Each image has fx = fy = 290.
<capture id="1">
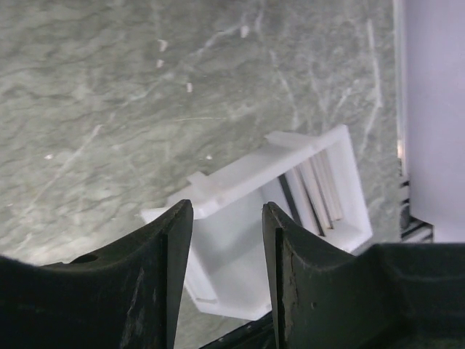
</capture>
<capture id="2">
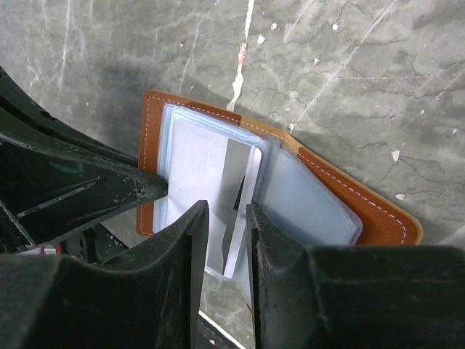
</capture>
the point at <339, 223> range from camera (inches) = 4.5
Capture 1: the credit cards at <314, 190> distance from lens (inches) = 10.5
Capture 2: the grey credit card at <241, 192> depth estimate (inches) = 5.7
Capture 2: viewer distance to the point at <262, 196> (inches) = 5.6
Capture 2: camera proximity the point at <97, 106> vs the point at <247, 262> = point at <247, 262>
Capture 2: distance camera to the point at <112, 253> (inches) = 11.2
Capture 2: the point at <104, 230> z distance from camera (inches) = 11.2
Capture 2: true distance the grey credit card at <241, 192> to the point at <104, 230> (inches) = 7.8
